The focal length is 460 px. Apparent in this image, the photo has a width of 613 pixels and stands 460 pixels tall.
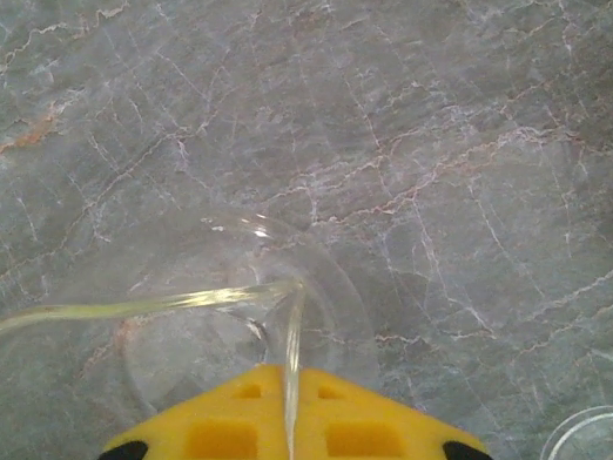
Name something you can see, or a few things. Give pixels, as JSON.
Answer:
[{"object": "clear vessel", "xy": [207, 329]}]

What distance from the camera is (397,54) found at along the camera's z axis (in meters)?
0.181

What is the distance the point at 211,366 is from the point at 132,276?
0.170 feet

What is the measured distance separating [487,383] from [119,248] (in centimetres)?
15.9

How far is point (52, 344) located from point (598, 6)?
0.261m

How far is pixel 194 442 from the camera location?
2.70 inches

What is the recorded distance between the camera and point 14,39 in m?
0.206

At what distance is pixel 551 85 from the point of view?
17.2cm

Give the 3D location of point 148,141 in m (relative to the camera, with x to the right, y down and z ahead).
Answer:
(-0.068, -0.038, 0.196)

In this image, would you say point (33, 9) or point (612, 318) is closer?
point (612, 318)

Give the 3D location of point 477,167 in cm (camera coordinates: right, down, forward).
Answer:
(6.5, -2.4, 17.6)

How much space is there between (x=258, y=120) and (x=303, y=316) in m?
0.082

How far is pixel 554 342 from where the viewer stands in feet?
0.562

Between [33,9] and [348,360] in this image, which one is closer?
[348,360]

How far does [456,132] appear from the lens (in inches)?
6.97

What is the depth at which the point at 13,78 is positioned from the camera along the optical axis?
8.10 inches

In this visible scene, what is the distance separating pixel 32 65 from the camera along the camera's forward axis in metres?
0.204
